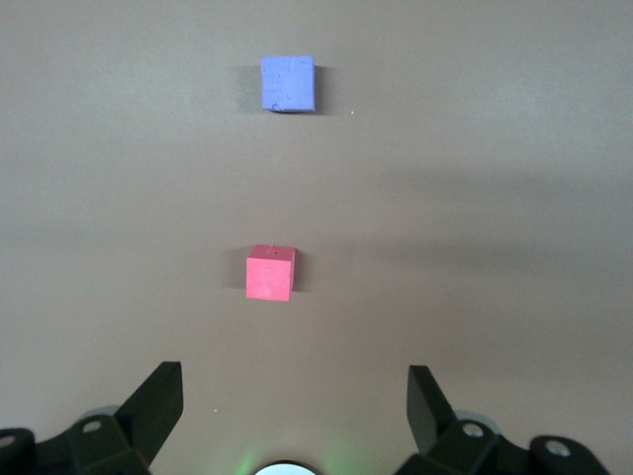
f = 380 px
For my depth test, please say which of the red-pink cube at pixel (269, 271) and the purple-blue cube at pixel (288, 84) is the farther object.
the red-pink cube
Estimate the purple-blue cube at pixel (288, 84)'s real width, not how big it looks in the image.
63 millimetres
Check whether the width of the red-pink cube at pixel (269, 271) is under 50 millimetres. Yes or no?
no
